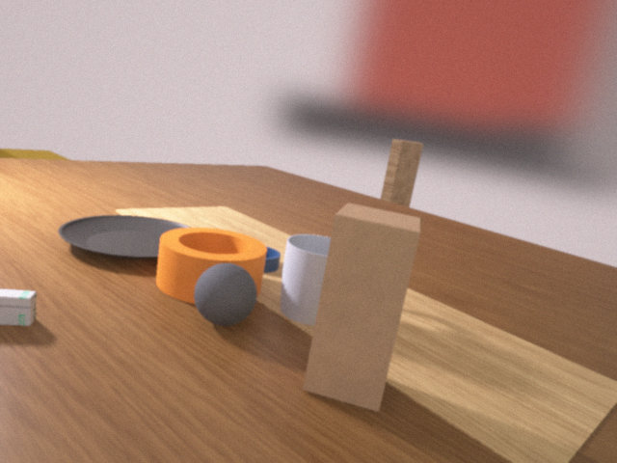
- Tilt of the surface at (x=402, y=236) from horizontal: 90 deg
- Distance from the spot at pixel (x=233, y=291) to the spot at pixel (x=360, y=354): 129 millimetres
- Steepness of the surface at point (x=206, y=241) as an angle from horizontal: 90 deg
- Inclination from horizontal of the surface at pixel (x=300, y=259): 90 deg
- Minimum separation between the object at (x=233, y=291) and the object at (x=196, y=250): 5 millimetres
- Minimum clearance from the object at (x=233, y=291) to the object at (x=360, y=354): 71 millimetres
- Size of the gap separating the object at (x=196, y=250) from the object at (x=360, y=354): 117 millimetres
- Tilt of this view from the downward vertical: 76 deg
